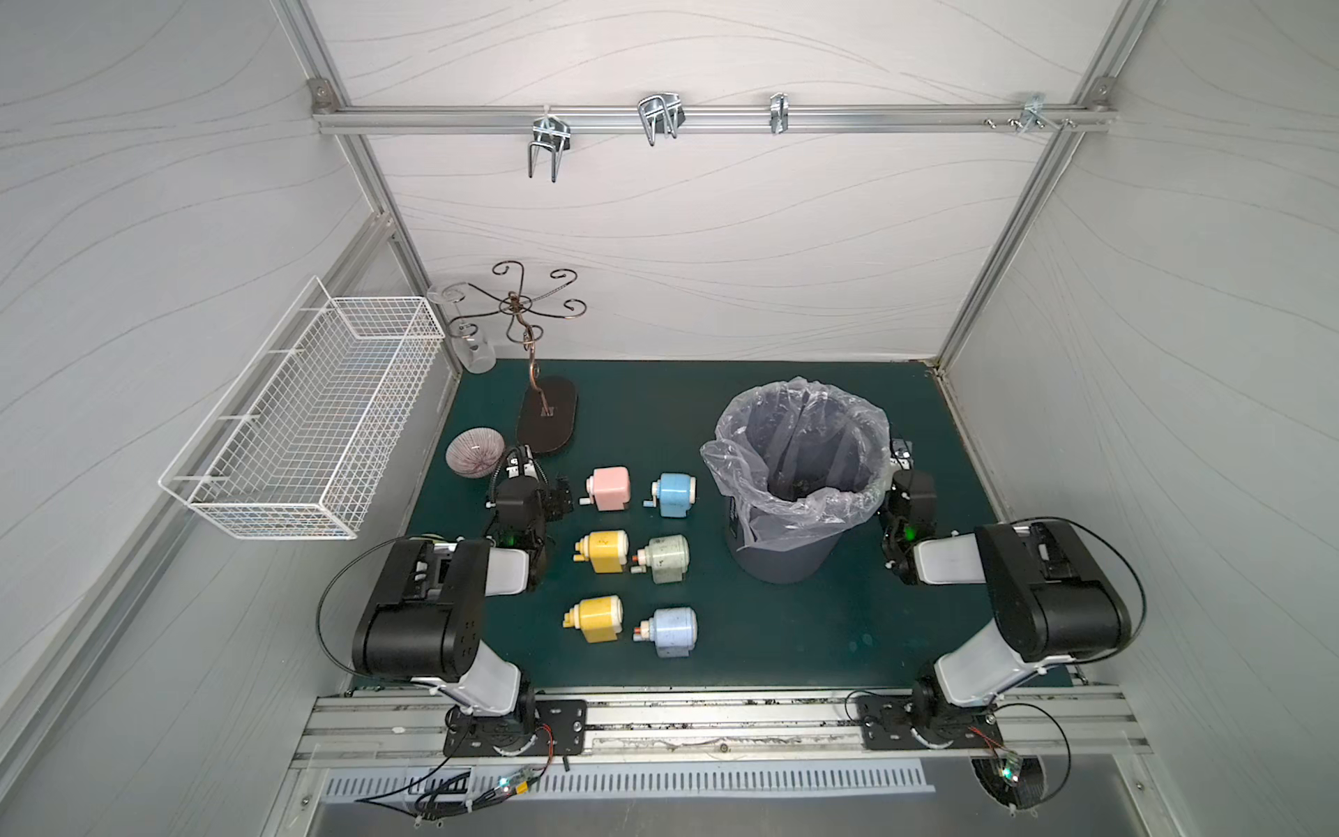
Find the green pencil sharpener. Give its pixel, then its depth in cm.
(667, 558), 83.4 cm
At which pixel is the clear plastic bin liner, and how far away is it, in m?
(795, 457), 0.868 m
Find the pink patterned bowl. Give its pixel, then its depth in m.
(472, 452), 1.051 m
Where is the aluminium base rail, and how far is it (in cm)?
(335, 732), 76.0 cm
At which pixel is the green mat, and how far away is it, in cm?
(689, 522), 99.4 cm
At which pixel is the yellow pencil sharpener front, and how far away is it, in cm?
(600, 619), 78.1 cm
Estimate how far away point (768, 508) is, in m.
0.672
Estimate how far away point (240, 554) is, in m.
0.644
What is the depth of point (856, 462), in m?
0.780
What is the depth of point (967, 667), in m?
0.606
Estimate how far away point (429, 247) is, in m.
1.020
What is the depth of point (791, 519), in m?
0.679
